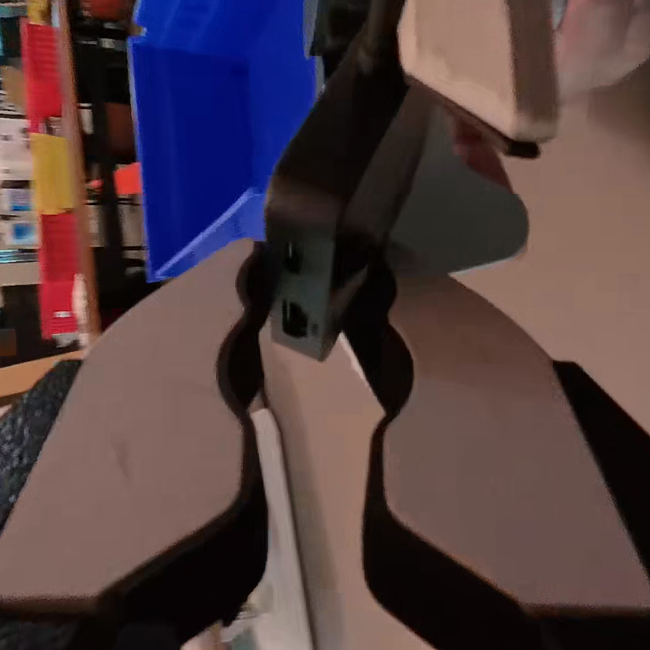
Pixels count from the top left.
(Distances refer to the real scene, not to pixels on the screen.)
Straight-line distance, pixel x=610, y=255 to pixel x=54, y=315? 80.6 inches
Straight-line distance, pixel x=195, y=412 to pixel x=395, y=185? 2.4 inches
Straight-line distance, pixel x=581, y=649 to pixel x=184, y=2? 20.3 inches
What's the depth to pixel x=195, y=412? 3.3 inches
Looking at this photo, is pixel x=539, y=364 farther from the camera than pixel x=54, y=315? no
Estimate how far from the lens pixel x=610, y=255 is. 9.2 inches
